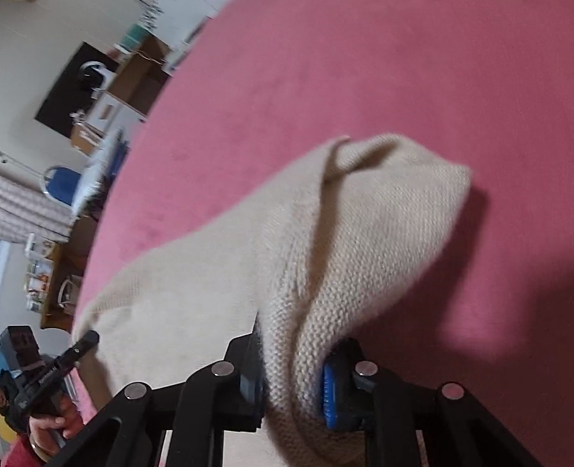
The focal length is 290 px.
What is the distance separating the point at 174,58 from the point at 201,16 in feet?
1.153

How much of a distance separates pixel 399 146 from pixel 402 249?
67mm

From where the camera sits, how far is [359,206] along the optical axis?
134 millimetres

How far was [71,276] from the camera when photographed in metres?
1.299

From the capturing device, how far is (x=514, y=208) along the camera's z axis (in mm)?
103

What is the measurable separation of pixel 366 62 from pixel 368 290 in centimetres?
20.6

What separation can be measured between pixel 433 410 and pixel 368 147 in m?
0.137

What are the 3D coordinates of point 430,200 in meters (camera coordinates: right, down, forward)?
(0.068, -0.016, 0.124)

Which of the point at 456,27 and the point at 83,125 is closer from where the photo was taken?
the point at 456,27

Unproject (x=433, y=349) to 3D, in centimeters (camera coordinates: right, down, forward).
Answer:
(6.6, 5.2, 10.9)

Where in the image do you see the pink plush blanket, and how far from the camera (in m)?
(438,75), 0.157 m

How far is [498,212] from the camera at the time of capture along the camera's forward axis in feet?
0.356

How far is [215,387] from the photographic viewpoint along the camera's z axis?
72 mm

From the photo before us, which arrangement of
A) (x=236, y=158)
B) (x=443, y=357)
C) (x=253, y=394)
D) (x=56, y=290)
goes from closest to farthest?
(x=253, y=394) < (x=443, y=357) < (x=236, y=158) < (x=56, y=290)

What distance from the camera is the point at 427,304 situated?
11.9 cm

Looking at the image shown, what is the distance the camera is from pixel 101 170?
117.3cm

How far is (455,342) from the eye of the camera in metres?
0.103

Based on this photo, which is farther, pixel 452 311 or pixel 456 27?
pixel 456 27
